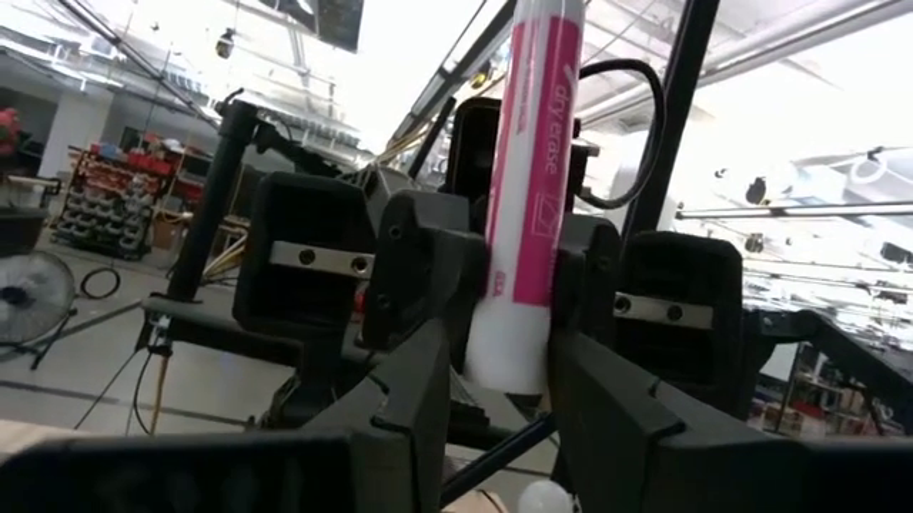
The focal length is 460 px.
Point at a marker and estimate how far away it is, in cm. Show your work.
Position in the image: (531, 170)
Edge pixels: (492, 190), (564, 199)
Size in the image = sqrt((564 - 492)^2 + (199 - 190)^2) = 73 px
Real size ≈ 1.6 cm
Depth = focal length * real size / size in the image = 460 * 1.6 / 73 = 10.1 cm
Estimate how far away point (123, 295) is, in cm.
378.4
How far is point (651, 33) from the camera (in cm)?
311.2
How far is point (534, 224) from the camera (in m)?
0.099
